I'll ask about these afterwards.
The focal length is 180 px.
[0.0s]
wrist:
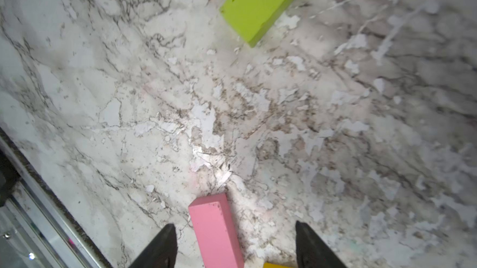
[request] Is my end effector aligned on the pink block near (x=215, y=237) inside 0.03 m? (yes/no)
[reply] No.
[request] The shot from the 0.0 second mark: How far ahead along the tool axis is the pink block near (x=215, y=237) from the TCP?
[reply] Approx. 0.030 m.
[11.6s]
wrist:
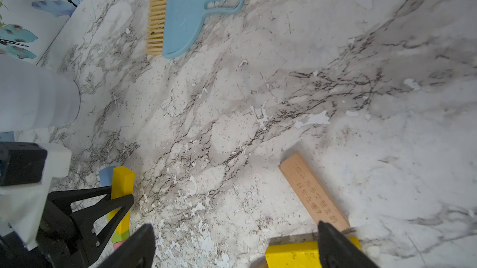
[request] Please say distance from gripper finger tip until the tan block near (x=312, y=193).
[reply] Approx. 0.112 m.
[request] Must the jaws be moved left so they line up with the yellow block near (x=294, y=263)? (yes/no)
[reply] No.
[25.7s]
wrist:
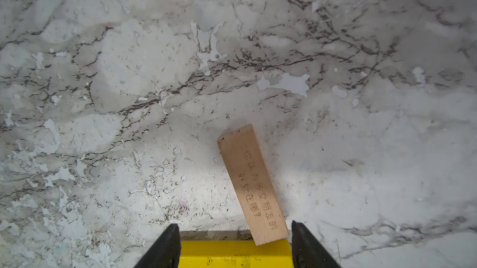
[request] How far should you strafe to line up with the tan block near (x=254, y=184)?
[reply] 0.015 m to the right.
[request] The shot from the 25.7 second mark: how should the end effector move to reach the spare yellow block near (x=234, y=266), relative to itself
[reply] 0.002 m to the right, 0.053 m down, 0.015 m forward.
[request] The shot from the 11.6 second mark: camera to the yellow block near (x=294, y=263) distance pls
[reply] Approx. 0.183 m.
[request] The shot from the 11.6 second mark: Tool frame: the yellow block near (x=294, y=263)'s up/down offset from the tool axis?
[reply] 0.104 m down.
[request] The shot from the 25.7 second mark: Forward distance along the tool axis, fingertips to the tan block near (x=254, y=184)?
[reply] Approx. 0.029 m.
